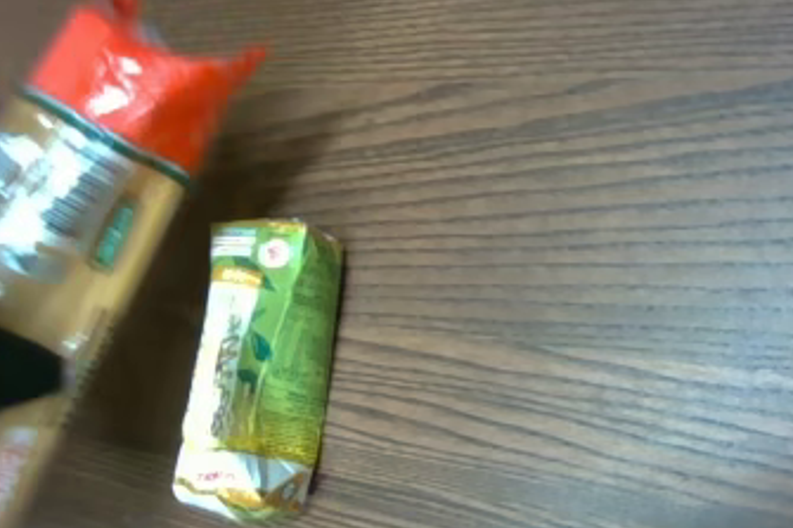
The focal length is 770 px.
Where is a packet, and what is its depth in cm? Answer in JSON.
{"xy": [256, 413], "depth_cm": 34.1}
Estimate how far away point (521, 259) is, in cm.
34.1
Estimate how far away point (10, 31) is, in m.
0.51
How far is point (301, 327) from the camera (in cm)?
34.4
